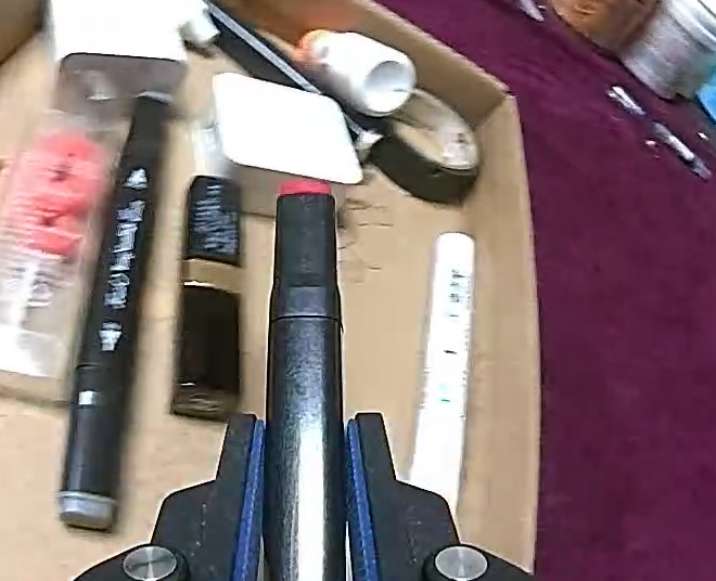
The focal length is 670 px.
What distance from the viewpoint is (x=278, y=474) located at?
10.7 cm

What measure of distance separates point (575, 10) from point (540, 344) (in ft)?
1.270

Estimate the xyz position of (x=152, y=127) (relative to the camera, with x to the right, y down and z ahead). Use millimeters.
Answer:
(-65, -52, 200)

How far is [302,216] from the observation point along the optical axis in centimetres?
13.9

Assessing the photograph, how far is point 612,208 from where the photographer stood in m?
0.377

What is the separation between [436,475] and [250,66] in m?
0.177

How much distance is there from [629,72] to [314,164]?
0.471m

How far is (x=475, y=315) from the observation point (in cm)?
23.6

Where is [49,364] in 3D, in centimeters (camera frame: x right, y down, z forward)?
(-7.4, 1.8, 14.8)

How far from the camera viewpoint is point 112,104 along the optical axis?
0.642ft

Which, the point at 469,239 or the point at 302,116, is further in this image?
the point at 469,239

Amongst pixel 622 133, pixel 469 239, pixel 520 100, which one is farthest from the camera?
pixel 622 133

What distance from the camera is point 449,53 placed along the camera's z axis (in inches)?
11.49

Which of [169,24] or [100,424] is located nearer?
[100,424]

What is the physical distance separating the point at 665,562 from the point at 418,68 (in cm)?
24.3

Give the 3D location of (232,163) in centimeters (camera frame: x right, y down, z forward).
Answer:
(-3.8, -3.9, 19.9)

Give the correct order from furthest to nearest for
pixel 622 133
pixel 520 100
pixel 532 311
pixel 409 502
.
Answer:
pixel 622 133, pixel 520 100, pixel 532 311, pixel 409 502

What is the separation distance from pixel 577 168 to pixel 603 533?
0.753 feet

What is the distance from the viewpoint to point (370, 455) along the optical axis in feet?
0.344

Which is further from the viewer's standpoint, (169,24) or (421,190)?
(421,190)

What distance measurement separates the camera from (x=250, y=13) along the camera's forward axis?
28.7 cm

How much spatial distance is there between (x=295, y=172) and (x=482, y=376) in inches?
3.52

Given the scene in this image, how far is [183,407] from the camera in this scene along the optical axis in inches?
6.47
